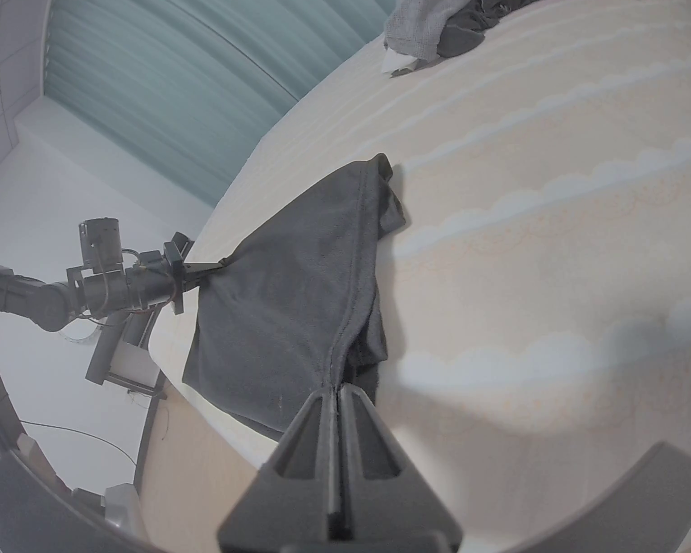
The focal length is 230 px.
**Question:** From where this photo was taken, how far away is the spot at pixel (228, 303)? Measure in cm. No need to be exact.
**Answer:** 23

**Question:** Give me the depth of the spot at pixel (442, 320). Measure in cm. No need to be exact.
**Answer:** 10

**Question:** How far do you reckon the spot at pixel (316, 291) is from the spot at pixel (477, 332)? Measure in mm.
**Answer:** 99

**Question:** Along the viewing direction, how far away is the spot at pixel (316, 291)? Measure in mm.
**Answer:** 154

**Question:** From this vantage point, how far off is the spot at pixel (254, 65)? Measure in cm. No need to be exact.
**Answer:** 110

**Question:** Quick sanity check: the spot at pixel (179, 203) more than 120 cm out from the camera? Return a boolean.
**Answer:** true

